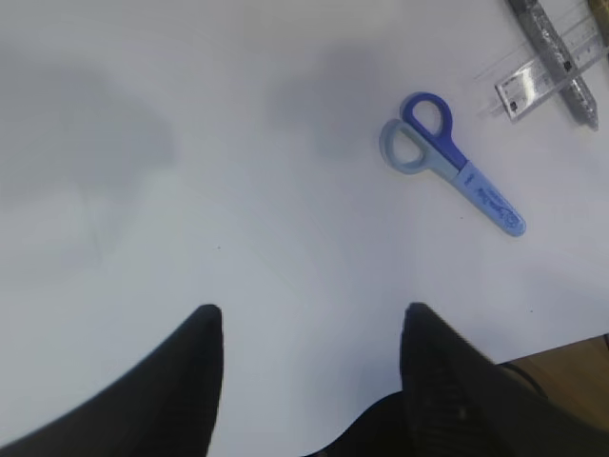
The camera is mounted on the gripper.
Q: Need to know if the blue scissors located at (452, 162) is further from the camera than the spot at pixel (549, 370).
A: No.
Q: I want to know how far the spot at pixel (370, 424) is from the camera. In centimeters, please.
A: 28.7 centimeters.
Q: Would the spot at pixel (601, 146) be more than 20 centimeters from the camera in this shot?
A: Yes.
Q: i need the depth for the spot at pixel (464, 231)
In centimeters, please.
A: 29.1 centimeters.
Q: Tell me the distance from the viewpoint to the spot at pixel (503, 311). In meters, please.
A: 0.309 meters.
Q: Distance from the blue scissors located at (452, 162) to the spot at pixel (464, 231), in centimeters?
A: 4.5 centimeters.
